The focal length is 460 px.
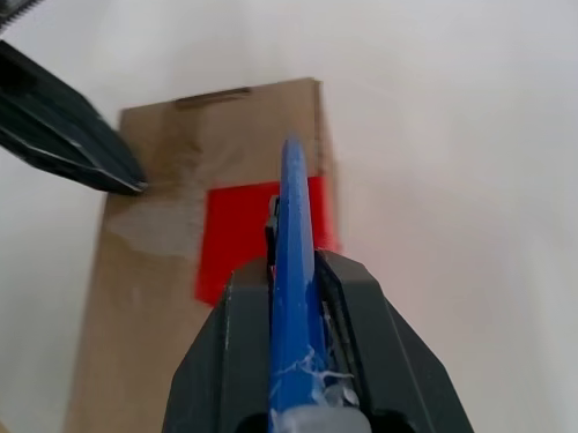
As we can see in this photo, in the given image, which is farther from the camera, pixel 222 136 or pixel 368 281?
pixel 222 136

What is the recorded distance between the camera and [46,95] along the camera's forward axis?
162mm

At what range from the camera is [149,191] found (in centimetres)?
17.5

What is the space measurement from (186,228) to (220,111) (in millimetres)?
53

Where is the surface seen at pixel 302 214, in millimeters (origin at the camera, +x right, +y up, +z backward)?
(3, 0, -93)

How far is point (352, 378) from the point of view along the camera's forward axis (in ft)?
0.204

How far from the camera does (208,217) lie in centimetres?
16.3

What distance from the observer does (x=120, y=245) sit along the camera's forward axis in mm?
166

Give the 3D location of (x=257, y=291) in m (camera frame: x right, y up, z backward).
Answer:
(-0.005, -0.012, -0.072)

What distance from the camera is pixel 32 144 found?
0.518 ft

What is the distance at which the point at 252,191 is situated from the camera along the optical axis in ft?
0.536

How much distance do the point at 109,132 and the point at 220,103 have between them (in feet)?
0.151

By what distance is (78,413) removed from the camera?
0.456 feet

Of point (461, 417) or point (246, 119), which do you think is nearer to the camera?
point (461, 417)

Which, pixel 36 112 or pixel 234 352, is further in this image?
pixel 36 112

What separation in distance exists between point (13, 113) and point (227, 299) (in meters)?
0.132

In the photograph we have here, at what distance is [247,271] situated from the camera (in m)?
0.082

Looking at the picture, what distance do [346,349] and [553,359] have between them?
14.9 centimetres

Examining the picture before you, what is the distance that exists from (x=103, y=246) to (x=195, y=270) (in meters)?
0.041

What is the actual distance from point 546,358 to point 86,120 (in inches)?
7.77

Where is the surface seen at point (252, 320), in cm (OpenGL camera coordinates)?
(-0.6, -1.6, -6.7)
